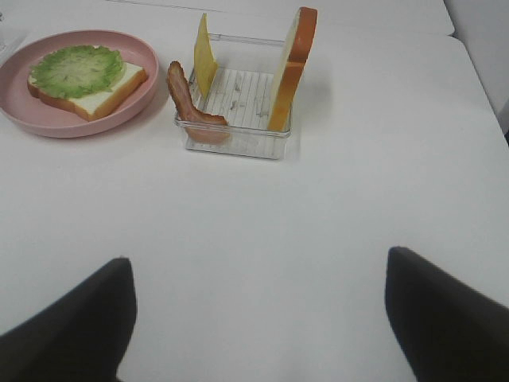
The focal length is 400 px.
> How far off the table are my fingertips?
237 millimetres.
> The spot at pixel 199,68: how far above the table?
41 millimetres.
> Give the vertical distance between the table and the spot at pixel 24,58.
21 millimetres.
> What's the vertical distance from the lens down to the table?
350 millimetres.
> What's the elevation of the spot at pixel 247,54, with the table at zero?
24 millimetres.
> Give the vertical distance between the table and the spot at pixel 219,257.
0 millimetres.
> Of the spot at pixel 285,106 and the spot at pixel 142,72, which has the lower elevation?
The spot at pixel 142,72.
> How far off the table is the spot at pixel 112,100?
19 millimetres.
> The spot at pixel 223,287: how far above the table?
0 millimetres.
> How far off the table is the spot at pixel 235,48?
32 millimetres.
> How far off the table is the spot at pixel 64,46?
16 millimetres.
